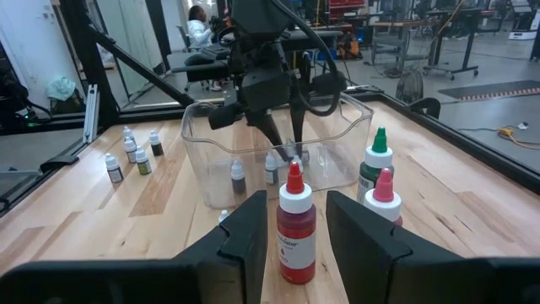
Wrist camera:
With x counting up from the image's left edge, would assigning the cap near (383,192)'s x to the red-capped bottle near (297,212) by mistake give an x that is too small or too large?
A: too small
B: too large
B

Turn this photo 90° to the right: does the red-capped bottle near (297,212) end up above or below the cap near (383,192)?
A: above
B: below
A

